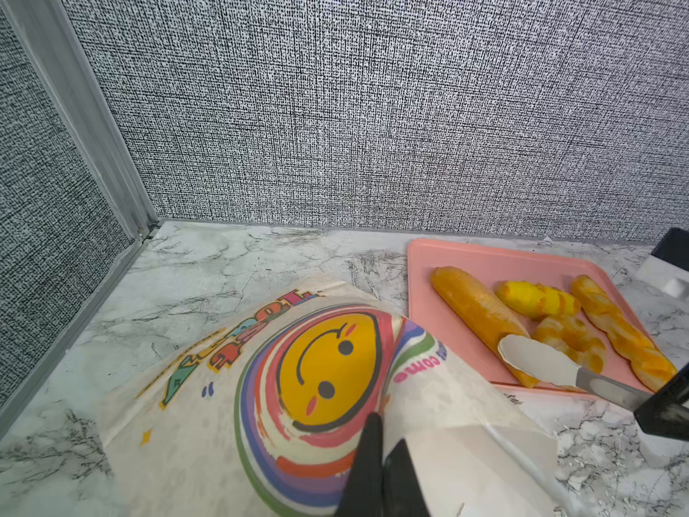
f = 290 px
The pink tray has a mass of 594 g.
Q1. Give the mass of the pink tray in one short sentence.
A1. The pink tray has a mass of 594 g.

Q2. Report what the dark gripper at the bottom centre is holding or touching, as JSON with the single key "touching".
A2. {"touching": "bag"}

Q3. What's nearer the camera in this picture, the paper bag @ column 311, row 380 or the point at column 520, row 169?
A3. the paper bag @ column 311, row 380

Q4. From where this photo was taken, how far away is the point at column 673, row 129, in cm?
A4. 46.3 cm

Q5. Is the point at column 662, row 375 out past 58 cm from the camera? Return a boolean.
A5. false

Q6. Is the braided stick @ column 620, row 331 nearer to the camera than the point at column 82, row 490, or the other way round?
A6. the point at column 82, row 490

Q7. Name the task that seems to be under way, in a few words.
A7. Bagging bread-like items

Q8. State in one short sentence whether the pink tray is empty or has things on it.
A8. The pink tray has several bread-like items on it.

